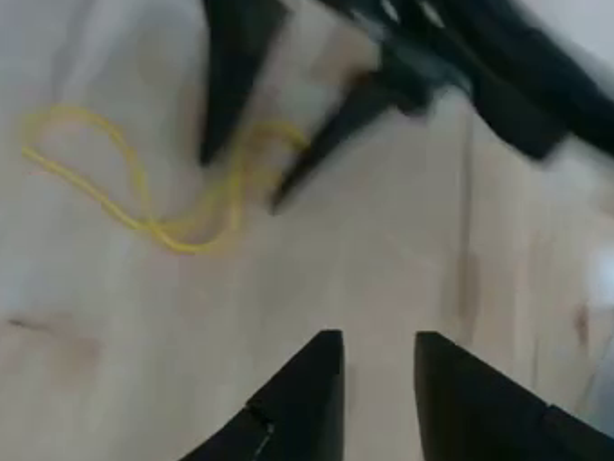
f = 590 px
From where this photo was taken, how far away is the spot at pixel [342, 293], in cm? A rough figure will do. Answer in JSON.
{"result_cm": 25}
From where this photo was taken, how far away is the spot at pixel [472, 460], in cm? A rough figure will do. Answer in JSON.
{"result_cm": 8}
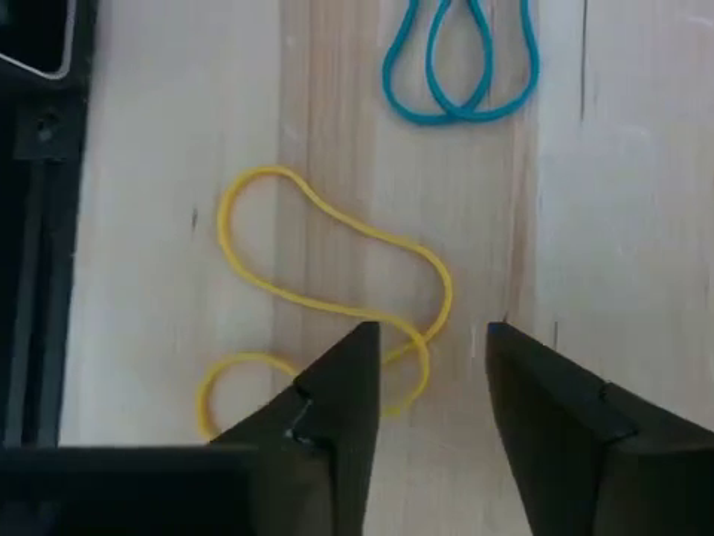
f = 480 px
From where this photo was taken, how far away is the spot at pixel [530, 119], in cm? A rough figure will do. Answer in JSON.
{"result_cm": 12}
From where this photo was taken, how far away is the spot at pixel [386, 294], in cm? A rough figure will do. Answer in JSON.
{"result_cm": 13}
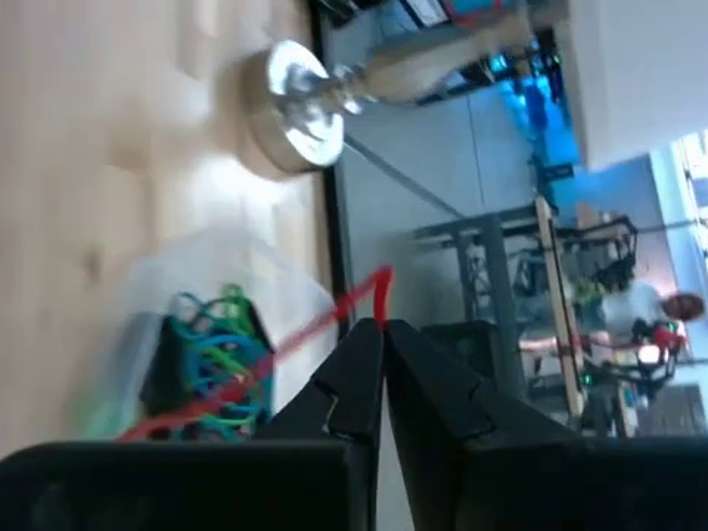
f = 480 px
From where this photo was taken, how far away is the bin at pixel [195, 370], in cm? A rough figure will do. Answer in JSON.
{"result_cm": 30}
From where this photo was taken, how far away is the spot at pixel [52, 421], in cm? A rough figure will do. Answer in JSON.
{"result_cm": 25}
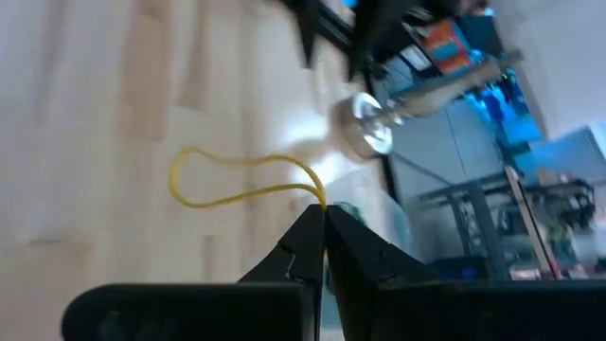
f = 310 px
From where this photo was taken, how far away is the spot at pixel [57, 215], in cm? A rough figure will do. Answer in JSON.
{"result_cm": 21}
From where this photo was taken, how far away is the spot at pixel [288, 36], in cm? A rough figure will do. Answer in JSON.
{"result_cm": 52}
